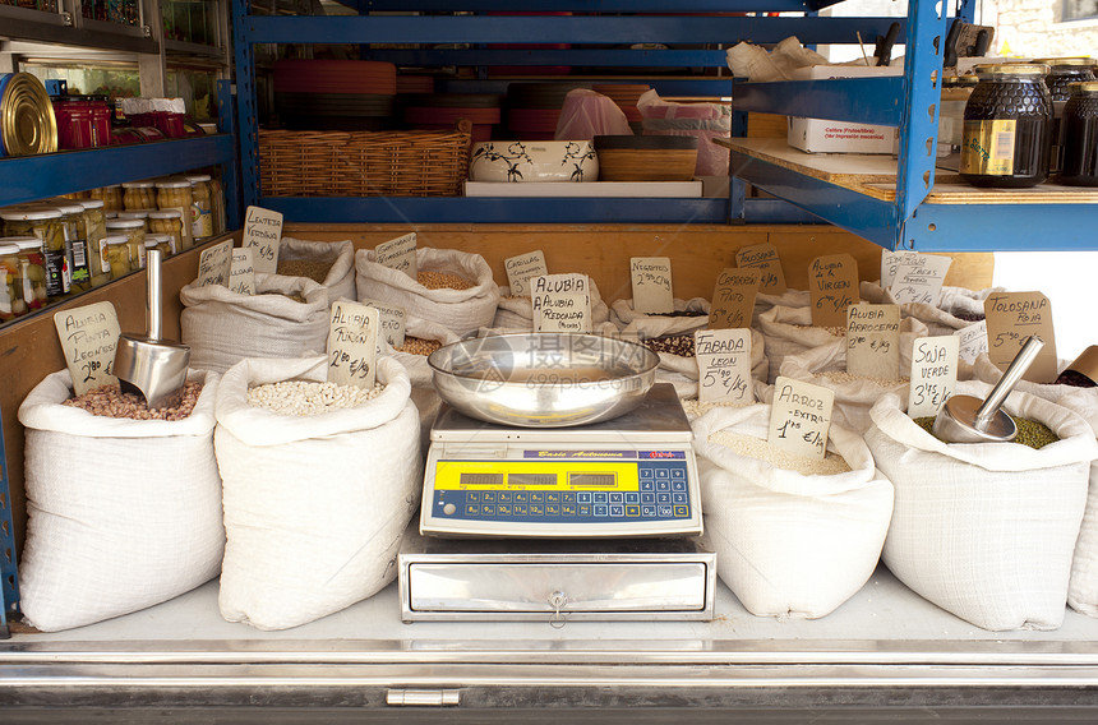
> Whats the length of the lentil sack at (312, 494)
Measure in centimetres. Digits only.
36.6
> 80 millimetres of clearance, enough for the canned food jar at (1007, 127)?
nope
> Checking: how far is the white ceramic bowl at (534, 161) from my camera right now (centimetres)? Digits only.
310.6
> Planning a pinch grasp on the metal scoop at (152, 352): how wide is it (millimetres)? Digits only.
104
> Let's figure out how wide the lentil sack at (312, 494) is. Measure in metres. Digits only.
0.258
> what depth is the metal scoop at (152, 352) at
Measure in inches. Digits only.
78.9
